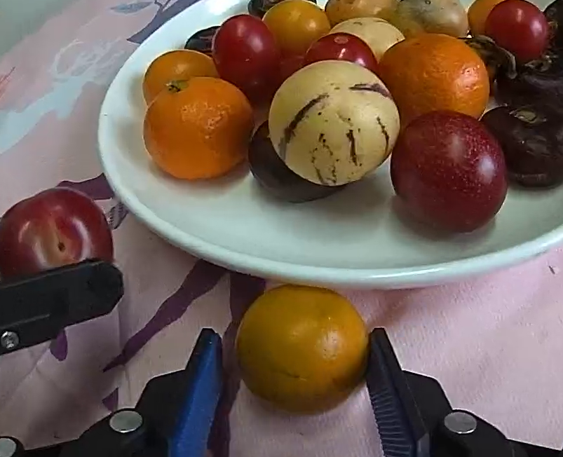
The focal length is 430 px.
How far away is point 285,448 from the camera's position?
116 mm

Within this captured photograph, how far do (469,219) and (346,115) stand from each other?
1.93 inches

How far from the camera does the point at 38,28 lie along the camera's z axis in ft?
1.376

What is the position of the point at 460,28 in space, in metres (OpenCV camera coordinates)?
(0.086, -0.098, 0.181)

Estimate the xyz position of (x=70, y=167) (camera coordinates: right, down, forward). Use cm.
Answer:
(-12.2, -3.5, 22.7)

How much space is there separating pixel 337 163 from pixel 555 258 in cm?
8.9

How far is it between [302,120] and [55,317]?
8.9 centimetres

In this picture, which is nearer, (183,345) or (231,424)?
(231,424)

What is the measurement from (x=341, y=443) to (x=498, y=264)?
0.221 feet

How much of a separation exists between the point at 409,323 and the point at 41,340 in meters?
0.110

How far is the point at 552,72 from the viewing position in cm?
15.4

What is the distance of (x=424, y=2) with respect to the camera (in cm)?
18.1

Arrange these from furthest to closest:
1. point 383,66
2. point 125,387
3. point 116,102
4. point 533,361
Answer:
1. point 116,102
2. point 383,66
3. point 125,387
4. point 533,361

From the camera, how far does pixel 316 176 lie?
0.436ft

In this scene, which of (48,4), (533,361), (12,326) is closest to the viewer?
(12,326)

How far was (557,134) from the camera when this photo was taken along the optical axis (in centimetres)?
13.0

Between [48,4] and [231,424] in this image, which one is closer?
[231,424]

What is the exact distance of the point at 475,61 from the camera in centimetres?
14.5

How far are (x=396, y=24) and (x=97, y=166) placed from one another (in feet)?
0.570

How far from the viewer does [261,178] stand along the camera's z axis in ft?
0.525

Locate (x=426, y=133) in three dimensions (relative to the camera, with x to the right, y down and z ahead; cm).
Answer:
(4.4, -2.9, 12.4)

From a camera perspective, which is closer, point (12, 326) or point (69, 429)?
point (12, 326)

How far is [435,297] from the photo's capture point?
135 millimetres
